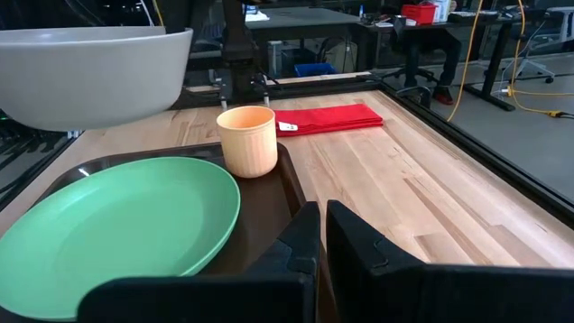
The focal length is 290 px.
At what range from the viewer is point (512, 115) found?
116.17 inches

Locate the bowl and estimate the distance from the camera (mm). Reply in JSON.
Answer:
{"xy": [88, 73], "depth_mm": 188}

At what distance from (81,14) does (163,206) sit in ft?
1.612

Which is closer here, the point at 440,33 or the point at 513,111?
the point at 440,33

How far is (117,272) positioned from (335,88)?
2.158 ft

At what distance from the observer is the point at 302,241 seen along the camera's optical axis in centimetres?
7.1

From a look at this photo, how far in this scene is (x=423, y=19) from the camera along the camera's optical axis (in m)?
2.484

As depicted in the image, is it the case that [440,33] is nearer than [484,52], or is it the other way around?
[440,33]

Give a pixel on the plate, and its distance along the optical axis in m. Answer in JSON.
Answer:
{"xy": [116, 228], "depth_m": 0.366}

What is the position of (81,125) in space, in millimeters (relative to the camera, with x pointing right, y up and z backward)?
(-148, 26, -212)

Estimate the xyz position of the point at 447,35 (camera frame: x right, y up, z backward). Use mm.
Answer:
(1530, 1202, -2748)

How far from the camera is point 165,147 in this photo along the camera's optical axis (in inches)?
22.20

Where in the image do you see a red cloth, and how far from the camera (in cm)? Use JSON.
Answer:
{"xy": [328, 116], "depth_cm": 63.5}

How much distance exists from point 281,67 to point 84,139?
3.073 metres

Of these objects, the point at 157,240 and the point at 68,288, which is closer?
the point at 68,288

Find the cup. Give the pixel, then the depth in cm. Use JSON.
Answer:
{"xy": [249, 140], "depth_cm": 40.8}

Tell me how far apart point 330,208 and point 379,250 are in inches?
1.24

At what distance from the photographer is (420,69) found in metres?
3.336

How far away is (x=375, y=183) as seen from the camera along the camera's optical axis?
0.434 m

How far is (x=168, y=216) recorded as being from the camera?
15.06 inches

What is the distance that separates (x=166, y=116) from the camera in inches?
27.64
